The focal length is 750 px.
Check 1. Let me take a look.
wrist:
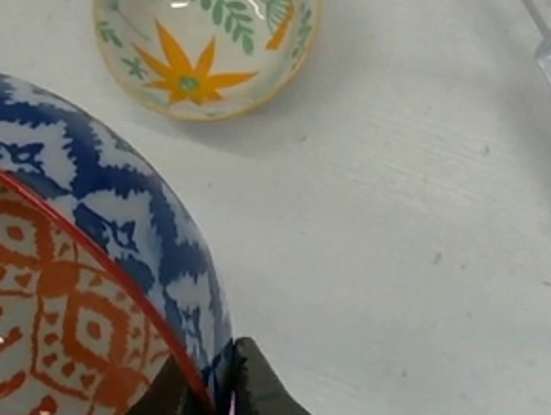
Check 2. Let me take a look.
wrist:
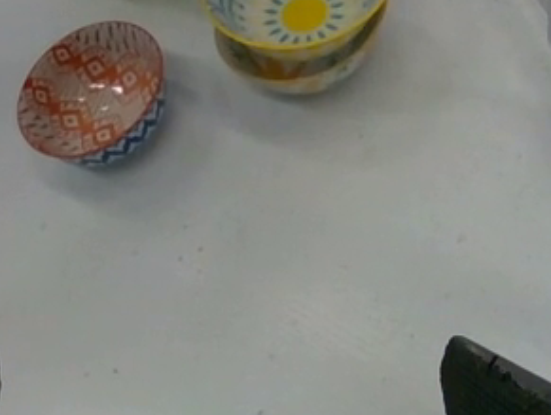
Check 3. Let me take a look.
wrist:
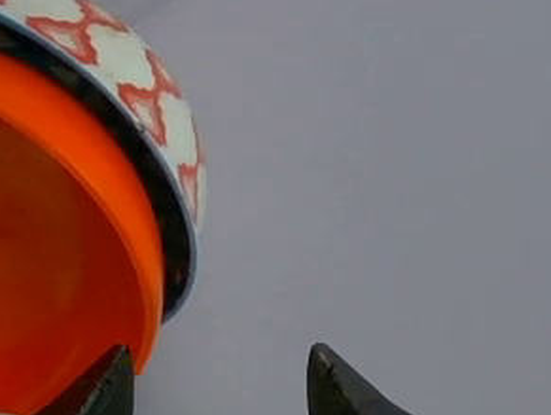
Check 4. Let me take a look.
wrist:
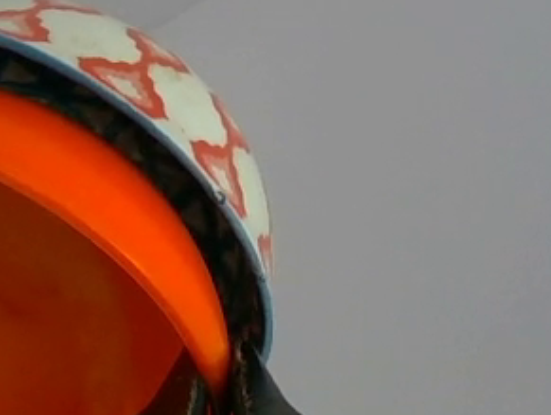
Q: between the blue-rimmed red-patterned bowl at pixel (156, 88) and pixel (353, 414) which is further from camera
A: pixel (353, 414)
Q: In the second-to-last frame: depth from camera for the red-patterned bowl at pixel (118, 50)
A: about 172 millimetres
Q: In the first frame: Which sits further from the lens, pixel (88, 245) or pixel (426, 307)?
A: pixel (426, 307)
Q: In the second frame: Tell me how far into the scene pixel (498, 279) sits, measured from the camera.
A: about 439 millimetres
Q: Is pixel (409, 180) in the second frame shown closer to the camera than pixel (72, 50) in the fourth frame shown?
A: nope
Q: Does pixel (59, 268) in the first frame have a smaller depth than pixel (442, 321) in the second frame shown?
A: yep
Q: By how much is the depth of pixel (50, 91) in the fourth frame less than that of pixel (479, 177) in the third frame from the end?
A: 344 millimetres
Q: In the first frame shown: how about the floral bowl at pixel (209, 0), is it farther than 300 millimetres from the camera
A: yep
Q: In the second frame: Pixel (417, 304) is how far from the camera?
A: about 446 millimetres
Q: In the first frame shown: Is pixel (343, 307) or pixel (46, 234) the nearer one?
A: pixel (46, 234)
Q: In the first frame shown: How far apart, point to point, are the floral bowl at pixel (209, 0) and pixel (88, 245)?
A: about 358 millimetres
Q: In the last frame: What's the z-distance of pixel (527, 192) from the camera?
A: about 414 millimetres
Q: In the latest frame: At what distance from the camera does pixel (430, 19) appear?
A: about 457 millimetres
